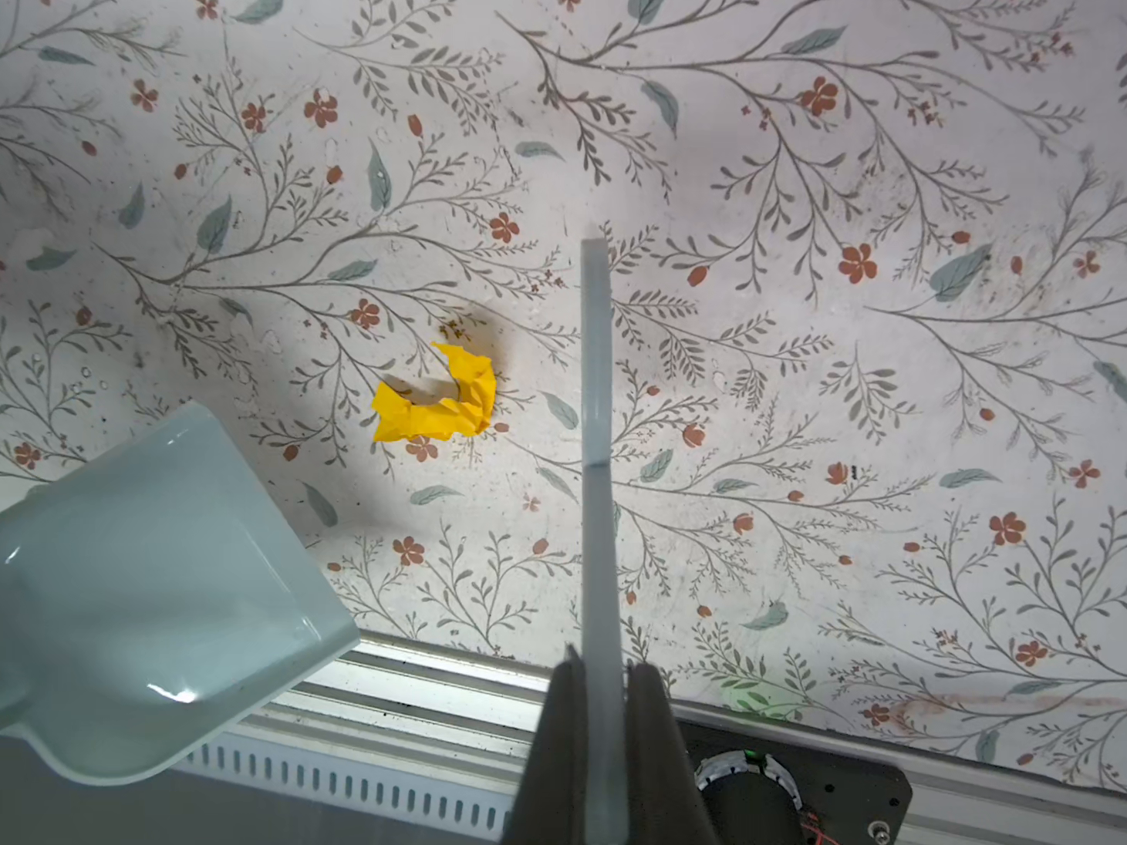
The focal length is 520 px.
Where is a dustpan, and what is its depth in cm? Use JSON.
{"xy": [133, 607], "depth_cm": 23.2}
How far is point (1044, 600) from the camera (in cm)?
29.3
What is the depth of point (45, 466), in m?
0.314
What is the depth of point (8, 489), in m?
0.319
